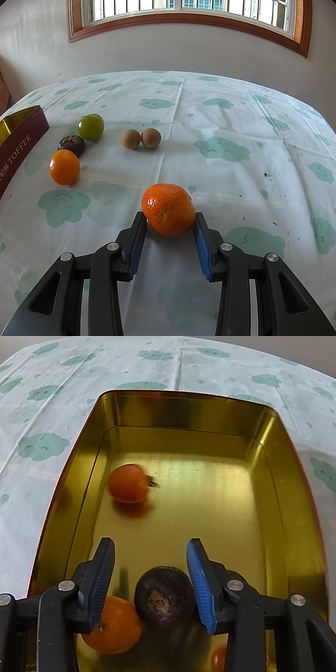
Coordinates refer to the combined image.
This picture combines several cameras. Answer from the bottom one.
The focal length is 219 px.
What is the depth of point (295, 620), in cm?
5.0
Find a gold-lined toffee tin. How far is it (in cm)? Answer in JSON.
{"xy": [88, 431], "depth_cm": 16.7}
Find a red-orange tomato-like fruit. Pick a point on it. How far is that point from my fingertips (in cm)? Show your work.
Where the fingertips would meet: pixel (150, 545), depth ≈ 13.1 cm
Red-orange tomato-like fruit: pixel (128, 482), depth ≈ 16.6 cm
Forward = object depth - fingertip depth = 16.6 - 13.1 = 3.5 cm
Right of the fingertips ≈ -1.7 cm
Down from the fingertips ≈ -3.9 cm
Total distance = sqrt(forward^2 + right^2 + down^2) = sqrt(3.5^2 + (-1.7)^2 + (-3.9)^2) = 5.5 cm
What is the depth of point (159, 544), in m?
0.157
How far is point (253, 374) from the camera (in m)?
0.312
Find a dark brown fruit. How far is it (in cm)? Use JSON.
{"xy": [164, 597], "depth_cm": 11.1}
